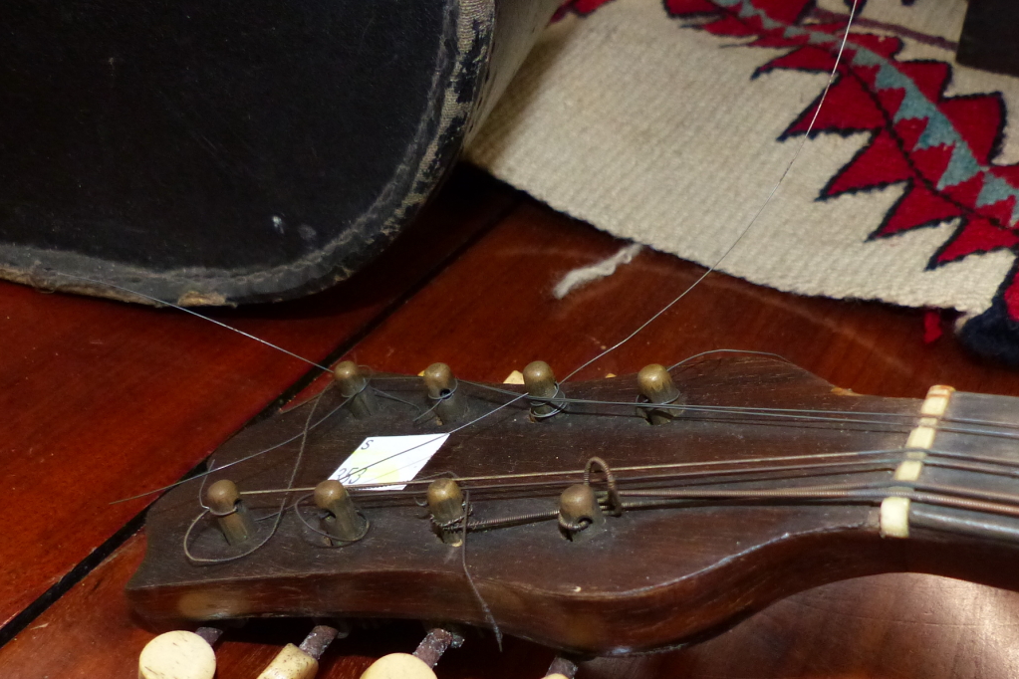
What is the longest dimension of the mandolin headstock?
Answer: 5.5 in
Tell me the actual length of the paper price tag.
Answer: 1.0 in
